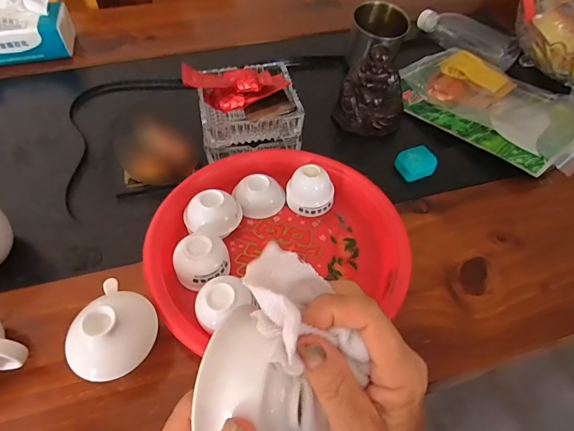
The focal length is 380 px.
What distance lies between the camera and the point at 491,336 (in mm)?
363

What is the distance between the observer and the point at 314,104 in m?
0.574

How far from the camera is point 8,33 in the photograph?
56.6cm

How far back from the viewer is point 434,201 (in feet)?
1.498

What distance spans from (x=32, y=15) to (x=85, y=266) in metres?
0.444

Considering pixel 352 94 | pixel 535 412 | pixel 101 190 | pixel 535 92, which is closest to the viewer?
pixel 101 190

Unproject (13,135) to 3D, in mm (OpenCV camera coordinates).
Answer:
(-372, -109, 512)

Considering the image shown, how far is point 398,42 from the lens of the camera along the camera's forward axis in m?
0.578

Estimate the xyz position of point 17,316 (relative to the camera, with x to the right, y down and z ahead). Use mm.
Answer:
(-253, 95, 354)

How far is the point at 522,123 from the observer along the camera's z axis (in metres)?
0.501

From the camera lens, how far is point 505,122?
1.663 feet

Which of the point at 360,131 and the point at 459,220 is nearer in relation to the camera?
the point at 459,220

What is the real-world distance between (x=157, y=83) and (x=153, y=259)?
13.91 inches

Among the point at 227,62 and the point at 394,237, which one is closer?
the point at 394,237

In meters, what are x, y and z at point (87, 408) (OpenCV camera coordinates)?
(-0.162, 0.157, 0.307)

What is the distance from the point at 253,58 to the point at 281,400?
597 millimetres

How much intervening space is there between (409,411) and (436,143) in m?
0.401

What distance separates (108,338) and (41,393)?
0.086 meters

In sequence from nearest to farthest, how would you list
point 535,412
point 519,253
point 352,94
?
point 519,253 → point 352,94 → point 535,412

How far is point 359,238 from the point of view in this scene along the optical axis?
411 millimetres

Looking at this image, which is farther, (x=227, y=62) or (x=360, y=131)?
(x=227, y=62)

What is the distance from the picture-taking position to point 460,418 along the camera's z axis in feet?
3.313

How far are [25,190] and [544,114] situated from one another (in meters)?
0.675
